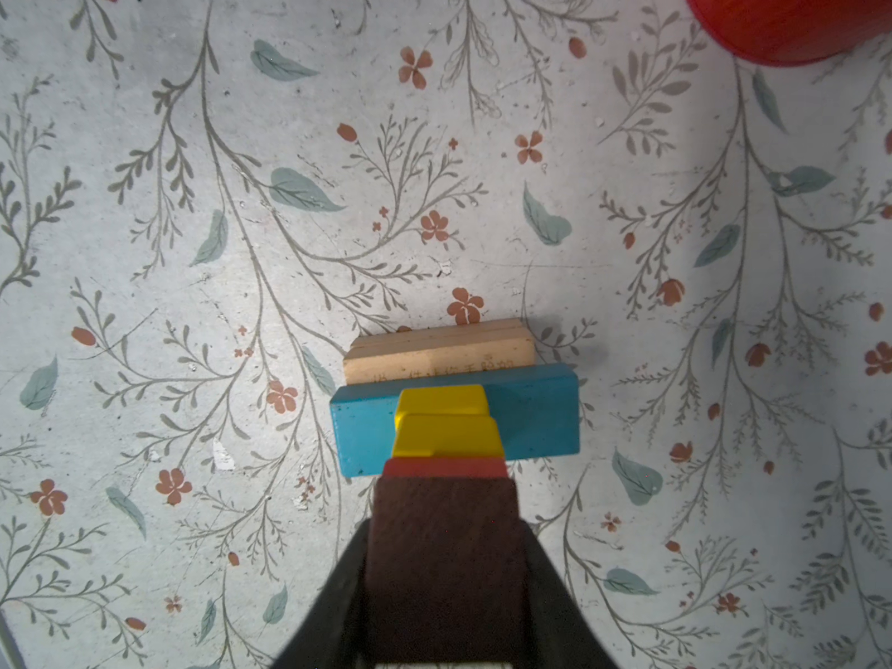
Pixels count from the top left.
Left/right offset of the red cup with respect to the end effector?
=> right: 12.1 cm
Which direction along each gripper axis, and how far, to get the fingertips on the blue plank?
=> right: 3.2 cm; up: 0.7 cm; forward: 4.8 cm
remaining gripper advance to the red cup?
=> 10.0 cm
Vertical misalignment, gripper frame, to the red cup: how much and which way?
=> up: 11.5 cm
